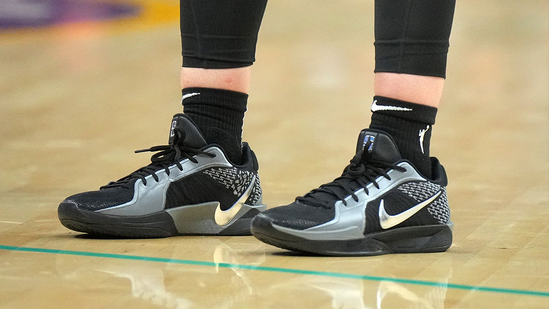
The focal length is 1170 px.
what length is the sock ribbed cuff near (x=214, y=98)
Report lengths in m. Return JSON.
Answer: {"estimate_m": 0.10}
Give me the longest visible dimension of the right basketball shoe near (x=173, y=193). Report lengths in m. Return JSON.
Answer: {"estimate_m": 0.30}
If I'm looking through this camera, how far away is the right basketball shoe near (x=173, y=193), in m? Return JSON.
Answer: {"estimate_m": 1.72}
